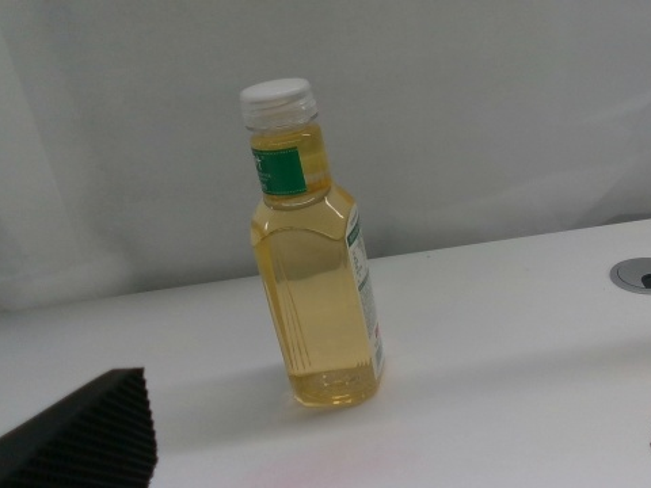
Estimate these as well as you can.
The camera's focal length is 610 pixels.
[INFO] the bottle @ (305,235) depth from viewpoint: 33 cm
[INFO] the bottle @ (305,235) side-to-side offset: left: 5 cm
